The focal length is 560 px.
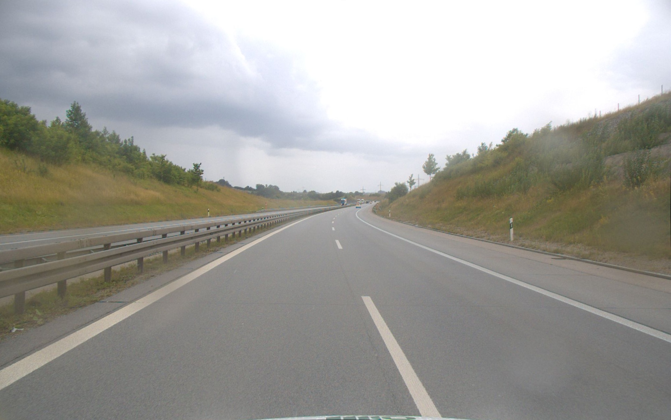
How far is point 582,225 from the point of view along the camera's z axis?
23830 millimetres

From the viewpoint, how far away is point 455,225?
4071 cm

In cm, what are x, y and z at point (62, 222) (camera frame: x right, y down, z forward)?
(-2035, 109, 4123)

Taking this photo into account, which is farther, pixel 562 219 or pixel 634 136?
pixel 634 136

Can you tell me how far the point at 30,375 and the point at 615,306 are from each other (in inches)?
330

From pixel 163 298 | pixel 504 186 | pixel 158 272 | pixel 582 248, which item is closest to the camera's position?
pixel 163 298

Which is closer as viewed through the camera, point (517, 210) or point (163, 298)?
point (163, 298)

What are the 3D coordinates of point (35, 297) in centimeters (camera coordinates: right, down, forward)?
(-477, 135, 882)

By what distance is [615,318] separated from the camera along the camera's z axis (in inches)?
322

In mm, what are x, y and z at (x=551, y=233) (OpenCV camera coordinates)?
(9246, 1147, 24826)

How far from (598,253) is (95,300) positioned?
51.0 ft

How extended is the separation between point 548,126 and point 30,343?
2955 inches

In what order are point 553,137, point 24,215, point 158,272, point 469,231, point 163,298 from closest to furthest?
point 163,298, point 158,272, point 469,231, point 24,215, point 553,137

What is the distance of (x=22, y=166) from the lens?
50818 mm

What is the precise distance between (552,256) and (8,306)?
16.3 m

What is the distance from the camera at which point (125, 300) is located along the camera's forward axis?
897 cm

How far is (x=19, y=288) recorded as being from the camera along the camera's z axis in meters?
7.37

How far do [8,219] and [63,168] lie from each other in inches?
938

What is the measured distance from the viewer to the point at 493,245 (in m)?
25.2

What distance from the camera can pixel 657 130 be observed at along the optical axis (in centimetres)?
3615

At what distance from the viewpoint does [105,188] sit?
202 feet

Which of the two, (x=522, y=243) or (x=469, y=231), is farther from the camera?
(x=469, y=231)

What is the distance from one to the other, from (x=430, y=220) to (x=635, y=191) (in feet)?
90.8
